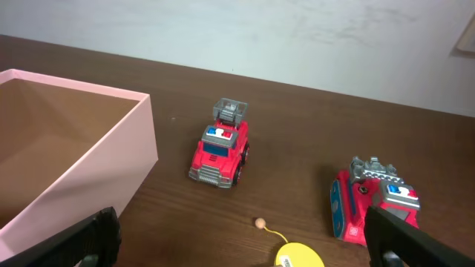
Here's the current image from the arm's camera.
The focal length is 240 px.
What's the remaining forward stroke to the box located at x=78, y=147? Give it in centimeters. 22.8 cm
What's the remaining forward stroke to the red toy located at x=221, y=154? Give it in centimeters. 18.3 cm
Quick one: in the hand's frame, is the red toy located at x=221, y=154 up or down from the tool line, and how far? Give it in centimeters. 7.5 cm down
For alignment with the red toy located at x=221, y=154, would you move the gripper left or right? left
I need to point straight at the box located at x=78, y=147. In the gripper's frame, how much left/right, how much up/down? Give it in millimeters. 226 mm left, then 89 mm down
